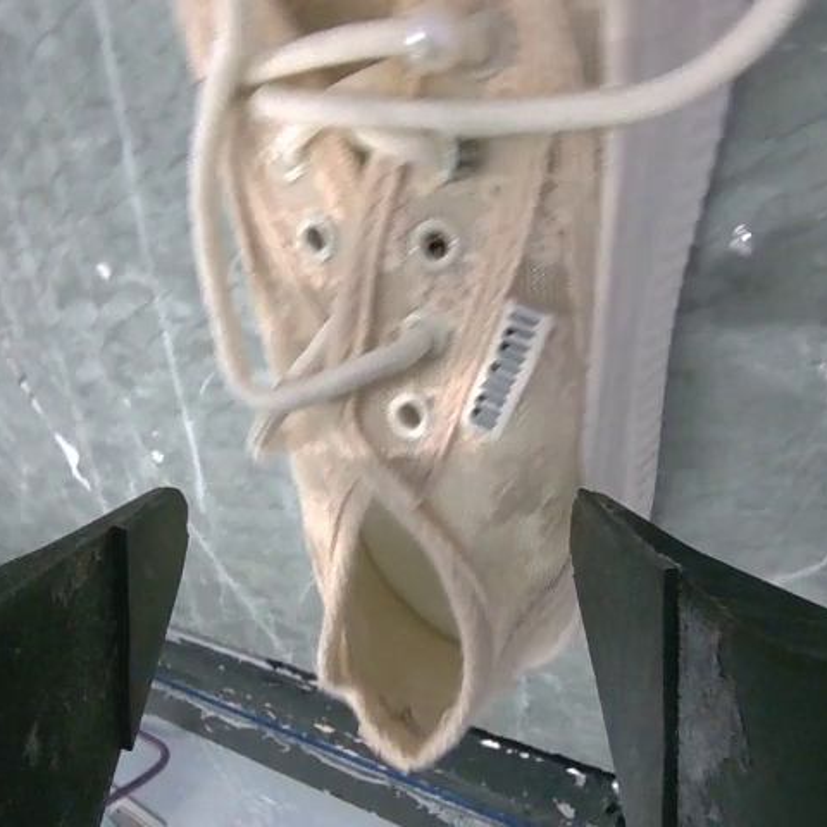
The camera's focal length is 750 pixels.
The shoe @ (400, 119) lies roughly 3 inches from the fingertips.
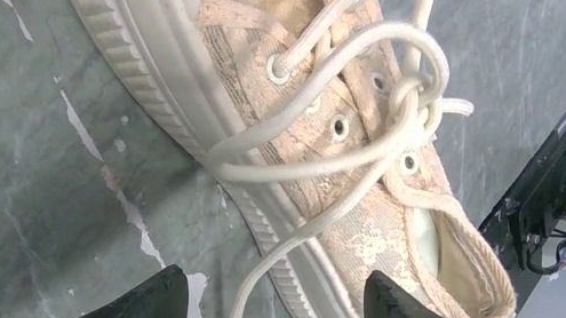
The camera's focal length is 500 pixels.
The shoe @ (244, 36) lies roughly 3 inches from the fingertips.
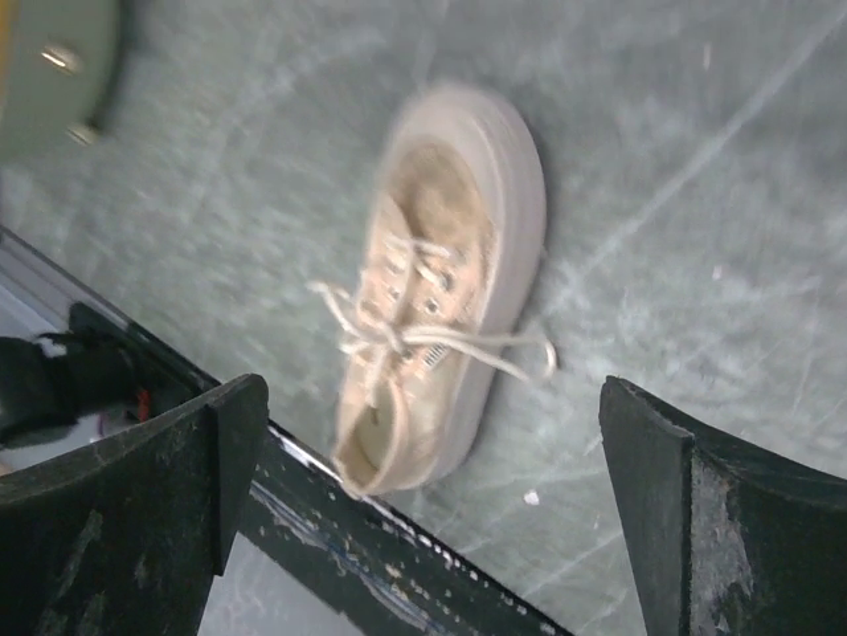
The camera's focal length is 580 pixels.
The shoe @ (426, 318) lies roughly 7 inches from the fingertips.
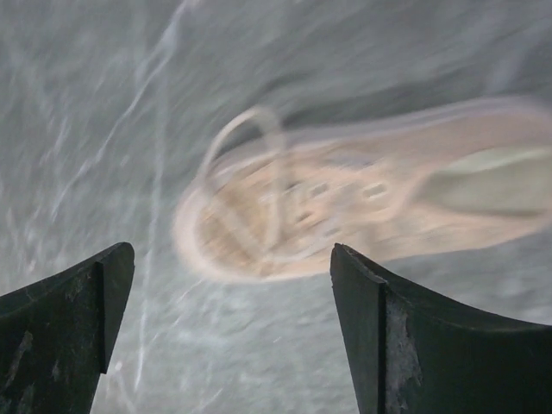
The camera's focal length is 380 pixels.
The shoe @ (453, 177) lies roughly 5 inches from the fingertips.
